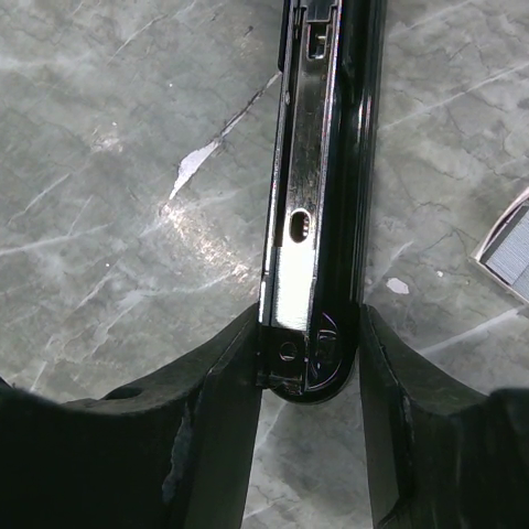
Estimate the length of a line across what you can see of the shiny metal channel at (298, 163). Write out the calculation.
True size ~ 1.7 cm
Endpoints: (274, 161), (327, 167)
Size in pixels = sqrt((327 - 274)**2 + (167 - 161)**2) = 53 px
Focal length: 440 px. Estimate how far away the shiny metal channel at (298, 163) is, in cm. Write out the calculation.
Distance = focal length * true size / size in pixels = 440 * 1.7 / 53 = 14.1 cm
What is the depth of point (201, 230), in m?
0.161
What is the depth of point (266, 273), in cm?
13.7
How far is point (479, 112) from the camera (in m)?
0.152
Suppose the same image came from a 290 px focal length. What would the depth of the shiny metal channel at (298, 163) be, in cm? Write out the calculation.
Distance = focal length * true size / size in pixels = 290 * 1.7 / 53 = 9.3 cm
